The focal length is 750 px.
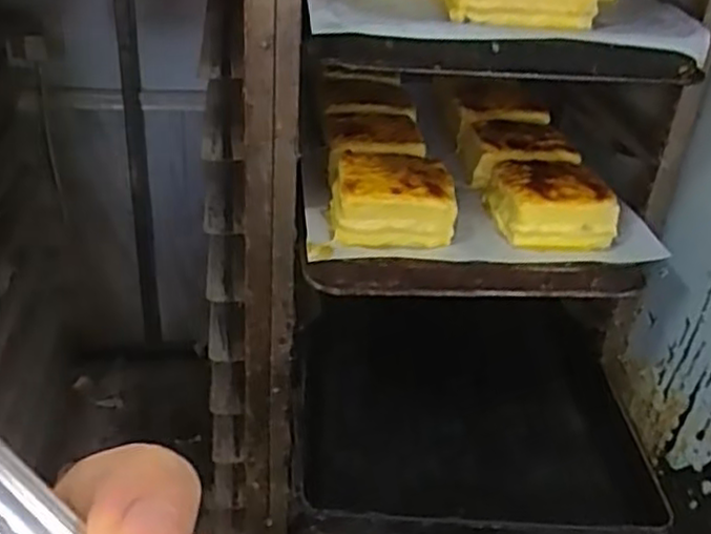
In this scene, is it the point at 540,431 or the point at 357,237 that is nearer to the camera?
the point at 357,237

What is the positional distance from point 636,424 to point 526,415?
147mm

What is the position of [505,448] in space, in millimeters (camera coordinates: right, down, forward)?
(185, 223, 921)

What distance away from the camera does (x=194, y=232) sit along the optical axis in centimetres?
165.1

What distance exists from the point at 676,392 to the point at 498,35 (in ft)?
1.581

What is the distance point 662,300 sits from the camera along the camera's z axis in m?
0.926

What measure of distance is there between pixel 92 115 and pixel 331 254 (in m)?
0.787

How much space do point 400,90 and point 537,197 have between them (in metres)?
0.387

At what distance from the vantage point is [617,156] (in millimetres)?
915

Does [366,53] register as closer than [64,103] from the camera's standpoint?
Yes

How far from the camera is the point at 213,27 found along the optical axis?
3.032 feet

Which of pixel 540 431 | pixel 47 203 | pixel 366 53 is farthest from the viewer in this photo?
pixel 47 203

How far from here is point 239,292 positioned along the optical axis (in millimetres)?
917

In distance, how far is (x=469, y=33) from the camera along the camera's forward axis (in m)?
0.687

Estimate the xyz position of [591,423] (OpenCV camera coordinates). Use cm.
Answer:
(29.1, 19.2, 92.4)

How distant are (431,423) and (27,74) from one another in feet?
2.982

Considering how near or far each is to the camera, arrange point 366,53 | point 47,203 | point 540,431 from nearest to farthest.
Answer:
point 366,53
point 540,431
point 47,203

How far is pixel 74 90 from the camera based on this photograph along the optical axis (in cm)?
135.1

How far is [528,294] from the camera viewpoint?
82.5 cm

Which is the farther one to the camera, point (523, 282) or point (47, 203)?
point (47, 203)

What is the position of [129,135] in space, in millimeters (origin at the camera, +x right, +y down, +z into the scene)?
(-430, -251, 1427)

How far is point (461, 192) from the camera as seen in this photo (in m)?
0.918

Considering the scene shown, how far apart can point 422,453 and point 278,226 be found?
0.335m
